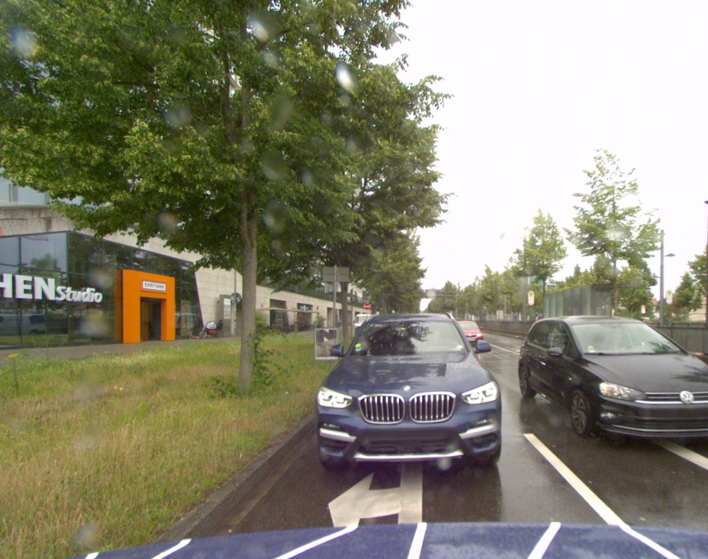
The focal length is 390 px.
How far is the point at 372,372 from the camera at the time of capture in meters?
4.44

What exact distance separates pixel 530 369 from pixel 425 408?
3.95m

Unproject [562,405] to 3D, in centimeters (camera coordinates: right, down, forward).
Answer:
(295, 175, 496)

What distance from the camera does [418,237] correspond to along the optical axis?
121ft

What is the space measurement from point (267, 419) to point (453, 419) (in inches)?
144

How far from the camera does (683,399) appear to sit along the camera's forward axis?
4298 millimetres

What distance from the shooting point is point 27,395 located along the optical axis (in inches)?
322

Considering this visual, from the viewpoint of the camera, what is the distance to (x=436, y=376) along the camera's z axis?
4101 millimetres

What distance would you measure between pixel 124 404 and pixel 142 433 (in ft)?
9.01

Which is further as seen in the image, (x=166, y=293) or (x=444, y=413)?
(x=166, y=293)

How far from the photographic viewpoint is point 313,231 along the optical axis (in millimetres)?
9751

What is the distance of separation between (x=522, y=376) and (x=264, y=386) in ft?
16.0

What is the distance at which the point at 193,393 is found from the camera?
8.22 metres

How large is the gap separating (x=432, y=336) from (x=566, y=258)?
78.2 ft

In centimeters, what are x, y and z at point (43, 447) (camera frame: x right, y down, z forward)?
(-335, 189, 486)

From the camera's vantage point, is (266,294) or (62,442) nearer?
(62,442)

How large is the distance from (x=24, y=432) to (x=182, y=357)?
9.02 meters

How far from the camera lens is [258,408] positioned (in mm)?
6772

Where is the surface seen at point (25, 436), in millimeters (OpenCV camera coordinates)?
(-3956, 1977, 5480)

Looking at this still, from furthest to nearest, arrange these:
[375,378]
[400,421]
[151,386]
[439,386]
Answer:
[151,386], [375,378], [439,386], [400,421]

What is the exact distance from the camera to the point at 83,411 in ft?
22.4

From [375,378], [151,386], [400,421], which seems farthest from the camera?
[151,386]

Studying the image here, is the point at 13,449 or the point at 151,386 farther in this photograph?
the point at 151,386
